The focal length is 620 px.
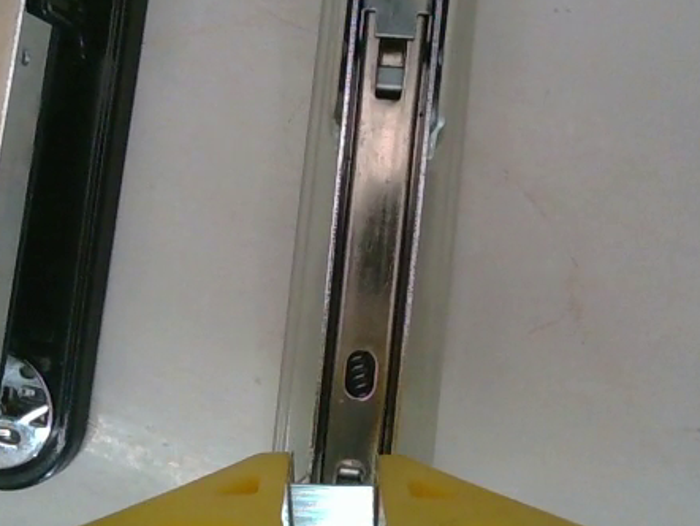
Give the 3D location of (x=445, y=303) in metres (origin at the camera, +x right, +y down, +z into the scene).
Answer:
(0.021, 0.009, 0.140)

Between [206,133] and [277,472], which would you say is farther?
[206,133]

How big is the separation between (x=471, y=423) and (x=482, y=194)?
2.03 inches

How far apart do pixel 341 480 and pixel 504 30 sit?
0.098m

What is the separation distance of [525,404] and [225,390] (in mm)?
69

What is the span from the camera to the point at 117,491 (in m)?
0.149

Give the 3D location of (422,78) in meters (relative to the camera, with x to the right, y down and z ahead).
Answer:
(0.013, -0.032, 0.110)

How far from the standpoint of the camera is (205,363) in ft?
0.476

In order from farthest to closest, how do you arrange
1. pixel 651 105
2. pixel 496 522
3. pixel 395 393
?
pixel 651 105
pixel 395 393
pixel 496 522

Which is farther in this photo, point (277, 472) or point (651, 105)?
point (651, 105)

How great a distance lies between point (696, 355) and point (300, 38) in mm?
111

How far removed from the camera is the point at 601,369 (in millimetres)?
139

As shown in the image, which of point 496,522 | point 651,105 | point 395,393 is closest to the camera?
point 496,522

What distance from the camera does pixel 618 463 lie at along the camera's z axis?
0.458ft

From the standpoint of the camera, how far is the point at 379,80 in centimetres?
11.0

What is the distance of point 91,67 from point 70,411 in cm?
7.9

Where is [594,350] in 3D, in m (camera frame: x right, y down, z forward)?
(0.054, 0.019, 0.138)

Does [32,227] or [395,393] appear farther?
[32,227]

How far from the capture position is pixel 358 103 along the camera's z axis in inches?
4.34

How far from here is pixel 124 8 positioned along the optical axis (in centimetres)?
13.4

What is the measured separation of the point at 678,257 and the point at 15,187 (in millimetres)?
139

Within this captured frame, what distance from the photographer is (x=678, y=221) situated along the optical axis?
0.443 ft

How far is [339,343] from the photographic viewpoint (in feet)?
0.361
